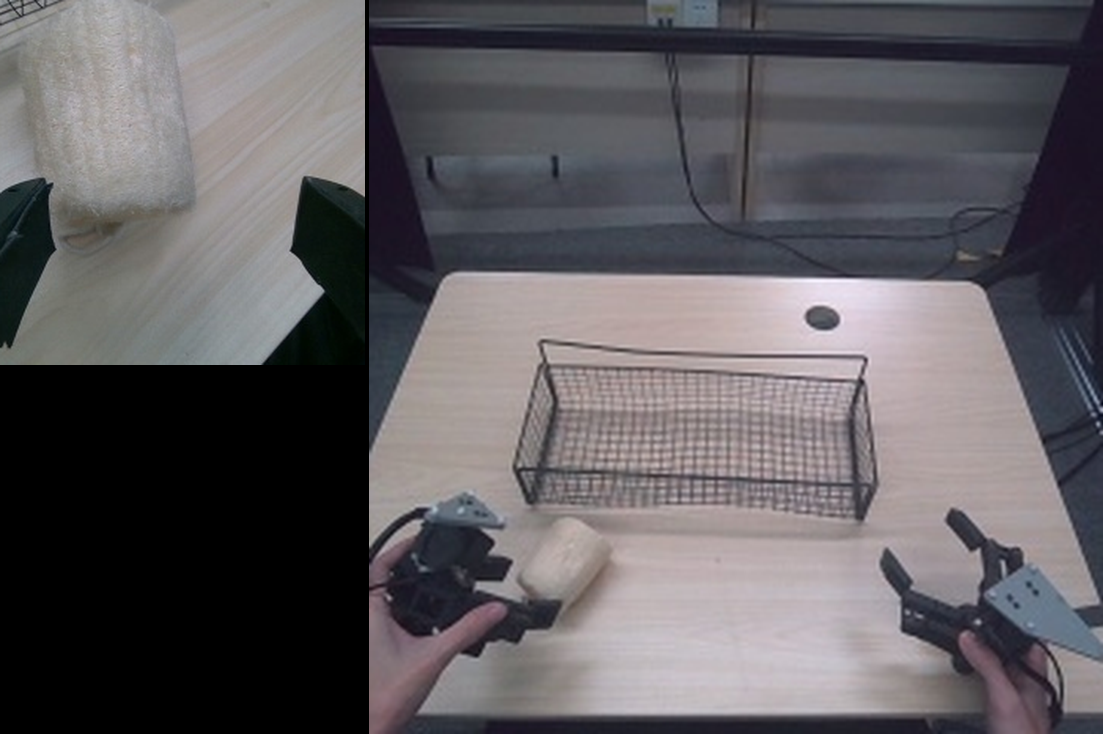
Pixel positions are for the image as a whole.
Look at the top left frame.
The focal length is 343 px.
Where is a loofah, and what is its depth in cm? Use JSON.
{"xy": [111, 115], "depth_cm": 11.5}
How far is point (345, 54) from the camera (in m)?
0.232
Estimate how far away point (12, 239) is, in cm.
7.3
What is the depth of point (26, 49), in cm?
13.0
